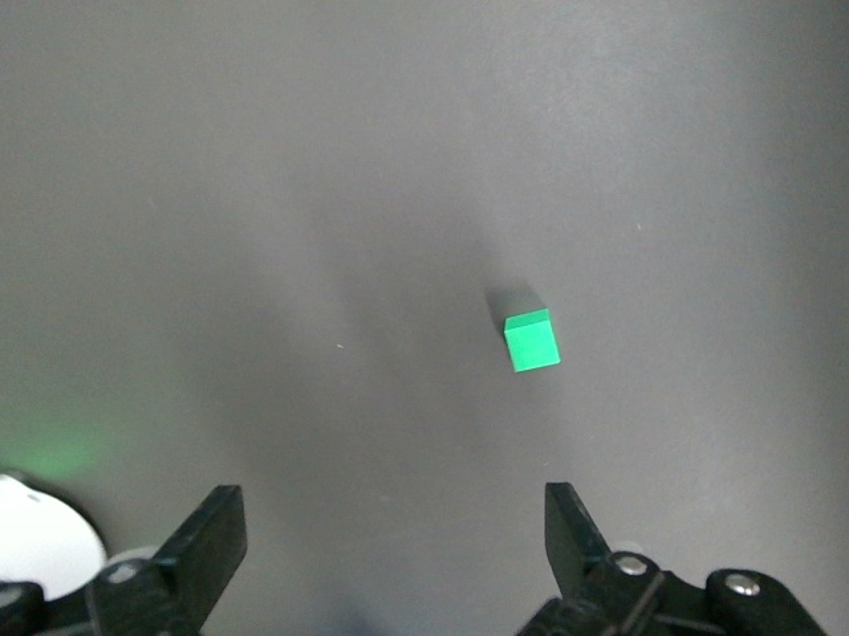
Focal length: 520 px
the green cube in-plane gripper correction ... Right by 8.6 centimeters, up by 3.6 centimeters.
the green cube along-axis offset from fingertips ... 23.4 centimeters.
